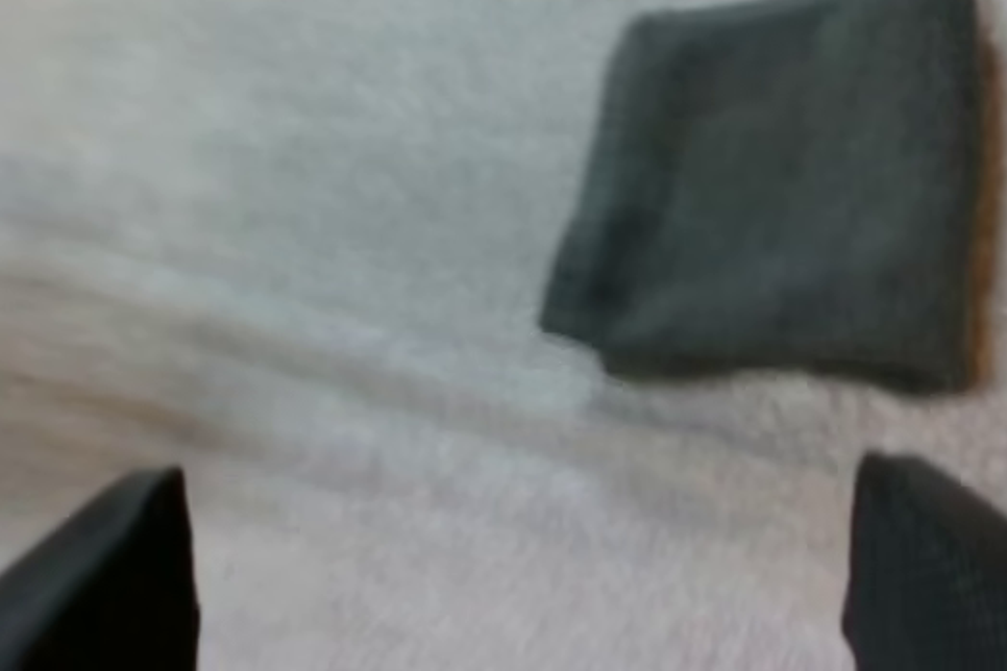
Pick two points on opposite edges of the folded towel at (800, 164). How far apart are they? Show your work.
True span ≈ 14.9 cm
Opposite edges: (591, 152), (982, 175)
Span in the image = sqrt((982 - 591)^2 + (175 - 152)^2) = 392 px
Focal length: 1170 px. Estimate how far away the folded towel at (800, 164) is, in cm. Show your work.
Distance = focal length * true span / span in the image = 1170 * 14.9 / 392 = 44.5 cm
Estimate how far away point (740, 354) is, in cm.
42.9
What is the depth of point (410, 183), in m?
0.530
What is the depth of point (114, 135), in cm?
63.9
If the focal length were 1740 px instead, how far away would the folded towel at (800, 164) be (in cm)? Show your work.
Distance = focal length * true span / span in the image = 1740 * 14.9 / 392 = 66.1 cm
